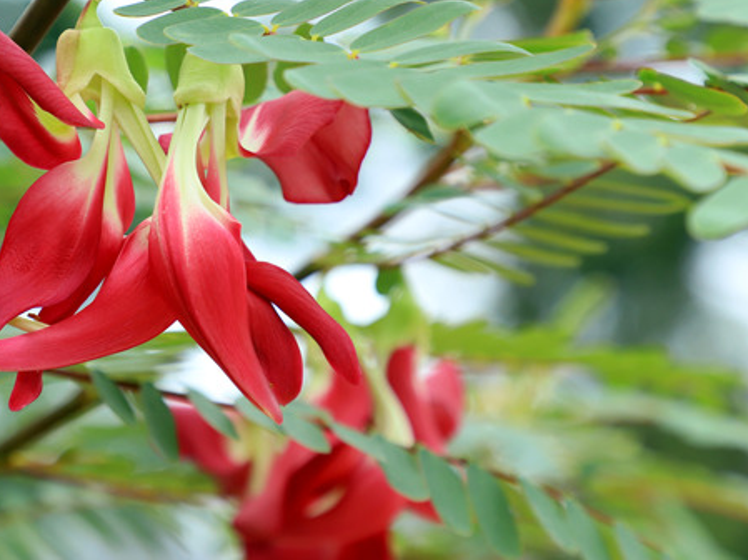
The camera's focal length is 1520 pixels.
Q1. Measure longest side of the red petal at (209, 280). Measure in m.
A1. Looks like 0.056 meters.

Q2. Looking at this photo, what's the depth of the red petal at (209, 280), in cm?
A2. The red petal at (209, 280) sits about 29.3 centimeters away.

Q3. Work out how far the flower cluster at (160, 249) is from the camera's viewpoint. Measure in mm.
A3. 297 millimeters.

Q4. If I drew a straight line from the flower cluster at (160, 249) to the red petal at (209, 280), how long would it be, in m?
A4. It comes to 0.012 meters.

